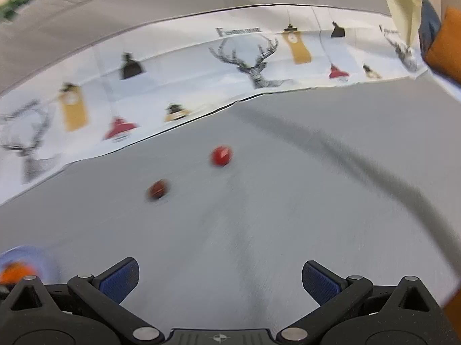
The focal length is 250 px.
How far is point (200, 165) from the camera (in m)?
0.402
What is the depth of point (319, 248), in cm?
26.0
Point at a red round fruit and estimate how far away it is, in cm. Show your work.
Location: (222, 155)
Endpoints: (221, 145), (221, 166)
Apparent size = 166 - 145 = 21 px
Actual size ~ 3.5 cm
Distance from the camera = focal length * actual size / apparent size = 250 * 3.5 / 21 = 41.7 cm
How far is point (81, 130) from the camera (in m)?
0.521
